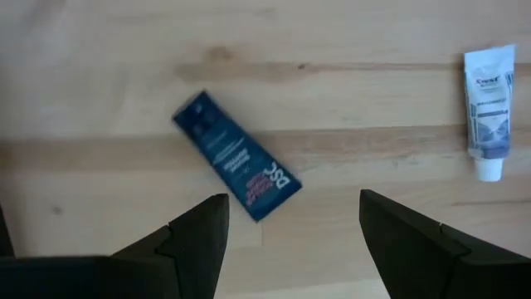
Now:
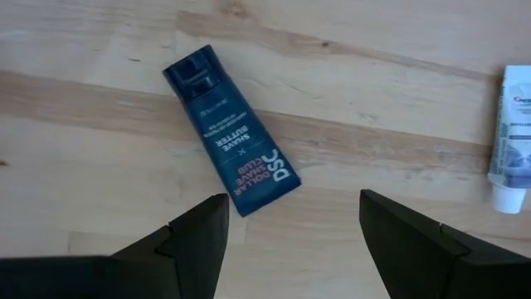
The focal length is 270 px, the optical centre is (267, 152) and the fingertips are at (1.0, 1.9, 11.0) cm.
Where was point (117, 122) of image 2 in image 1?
[141, 163]
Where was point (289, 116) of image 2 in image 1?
[282, 132]
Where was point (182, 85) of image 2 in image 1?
[188, 126]
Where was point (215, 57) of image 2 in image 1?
[211, 98]
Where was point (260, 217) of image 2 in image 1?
[270, 220]
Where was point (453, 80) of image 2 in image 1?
[421, 75]
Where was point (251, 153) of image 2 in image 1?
[254, 169]
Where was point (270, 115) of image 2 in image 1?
[265, 133]
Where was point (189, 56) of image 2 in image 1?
[191, 102]
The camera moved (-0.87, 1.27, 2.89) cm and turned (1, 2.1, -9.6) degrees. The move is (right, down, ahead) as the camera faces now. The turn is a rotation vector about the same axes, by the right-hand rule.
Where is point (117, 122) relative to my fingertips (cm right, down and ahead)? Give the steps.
Same point in image 1: (141, 163)
Lens distortion: small
With the camera's turn undone = (141, 163) rotated by (-1, -2.1, 9.6) degrees = (128, 146)
Shift in y = 146 - 122 = 24 px
Pixels from centre = 146 - 152 = -6 px
Depth = (focal length · move down - pixels from centre · move ahead) / shift = (270 · 1.27 - (-6) · 2.89) / 24 = (342.9 - (-17.34)) / 24 = 360.24 / 24 = 15.0 cm
Right of the camera = (x - centre x) · depth / focal length = (117 - 267) · 15.0 / 270 = -8.3 cm
Down from the camera = (y - centre y) · depth / focal length = (122 - 152) · 15.0 / 270 = -1.7 cm
From the fingertips = (right, down, depth) - fingertips = (-8.3, -1.7, 15.0) - (1.0, 1.9, 11.0) = (-9.3, -3.6, 4.0) cm
Between the fingers? no
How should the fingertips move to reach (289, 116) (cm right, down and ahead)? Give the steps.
Same point in image 1: (282, 132)
Lens distortion: small
With the camera's turn undone = (282, 132) rotated by (-1, -2.1, 9.6) degrees = (275, 139)
Shift in y = 139 - 116 = 23 px
Pixels from centre = 139 - 152 = -13 px
Depth = (focal length · move down - pixels from centre · move ahead) / shift = (270 · 1.27 - (-13) · 2.89) / 23 = (342.9 - (-37.57)) / 23 = 380.47 / 23 = 16.5 cm
Right of the camera = (x - centre x) · depth / focal length = (289 - 267) · 16.5 / 270 = 1.3 cm
Down from the camera = (y - centre y) · depth / focal length = (116 - 152) · 16.5 / 270 = -2.2 cm
From the fingertips = (right, down, depth) - fingertips = (1.3, -2.2, 16.5) - (1.0, 1.9, 11.0) = (0.3, -4.1, 5.5) cm
Between the fingers? no
